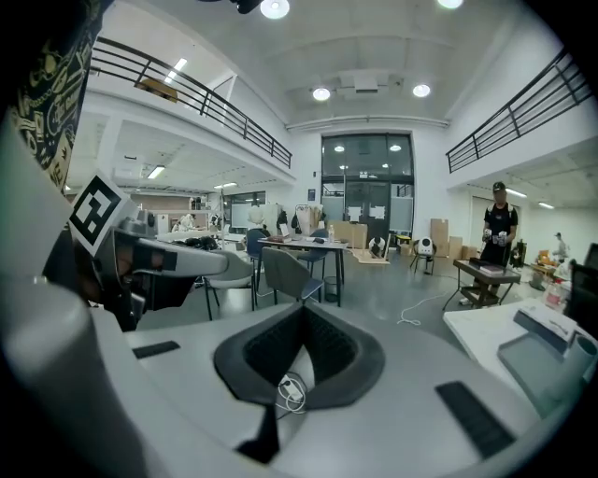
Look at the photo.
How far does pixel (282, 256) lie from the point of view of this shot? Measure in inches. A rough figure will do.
About 41 in.
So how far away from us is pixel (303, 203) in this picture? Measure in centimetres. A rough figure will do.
Roughly 549 cm.
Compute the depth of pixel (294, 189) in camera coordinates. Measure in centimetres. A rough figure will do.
I'd estimate 556 cm.
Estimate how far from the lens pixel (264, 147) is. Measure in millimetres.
Pixel (264, 147) sits about 3872 mm away.
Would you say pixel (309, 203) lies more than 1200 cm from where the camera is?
no
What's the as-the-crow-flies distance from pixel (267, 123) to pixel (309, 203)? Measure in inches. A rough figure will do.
Straight line: 127 in.
